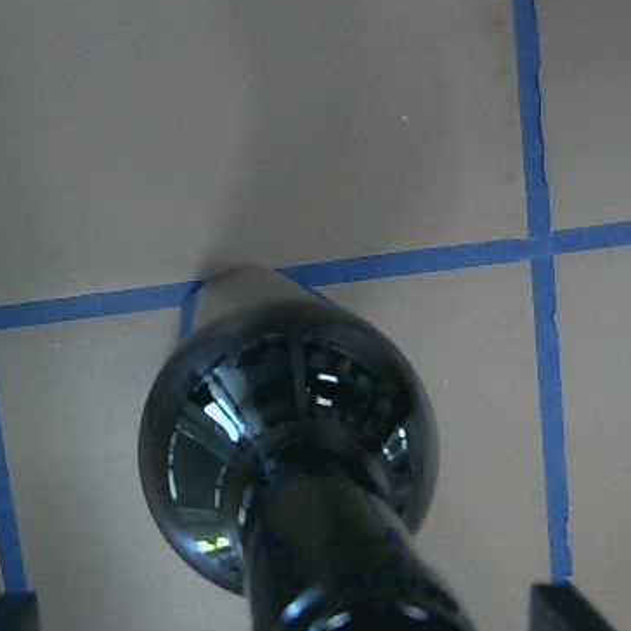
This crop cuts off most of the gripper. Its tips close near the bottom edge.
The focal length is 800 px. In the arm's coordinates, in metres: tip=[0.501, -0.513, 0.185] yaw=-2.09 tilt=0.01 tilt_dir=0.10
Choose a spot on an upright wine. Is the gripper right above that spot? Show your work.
Upright wine: at (283, 432)
Where the gripper would land: (250, 409)
Error right in the picture: about 0.002 m
Error up in the picture: about 0.033 m, ignoring height (the point only appears below the landing spot because of the viewpoint)
Picture right, in the arm's axes = (cos(yaw), sin(yaw)) = (cos(-2.09), sin(-2.09)) = (-0.496, -0.868)
Picture up, in the arm's axes = (-sin(yaw), cos(yaw)) = (0.868, -0.496)
Move = error right * picture right + error up * picture up = 0.002 * (-0.496, -0.868) + 0.033 * (0.868, -0.496) = (0.028, -0.018) m
Target = tip + move = (0.501, -0.513) + (0.028, -0.018) = (0.529, -0.531) m
Length of the move = sqrt(0.028^2 + (-0.018)^2) = 0.033 m
Lined up (within 0.02 m)? 0.033 >= 0.02, so no
